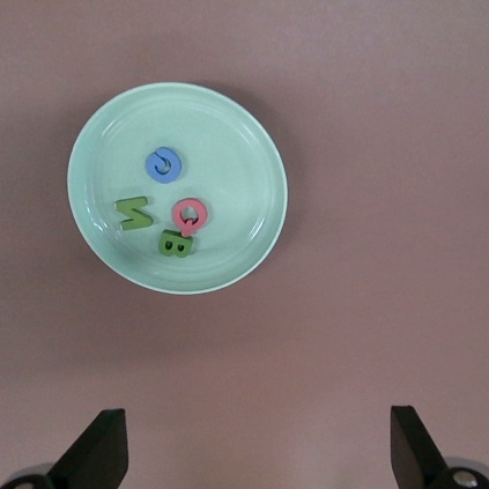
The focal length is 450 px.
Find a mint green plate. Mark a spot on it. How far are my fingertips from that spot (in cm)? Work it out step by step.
Where the fingertips would meet: at (258, 414), depth: about 16.4 cm
Mint green plate: at (232, 165), depth: about 42.4 cm
Forward = object depth - fingertip depth = 42.4 - 16.4 = 26.0 cm
Right of the fingertips: about -4.1 cm
Down from the fingertips: about -14.1 cm
Distance = sqrt(forward^2 + right^2 + down^2) = sqrt(26.0^2 + (-4.1)^2 + (-14.1)^2) = 29.9 cm
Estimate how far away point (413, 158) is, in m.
0.433
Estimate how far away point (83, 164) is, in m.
0.401
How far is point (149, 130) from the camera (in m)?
0.407
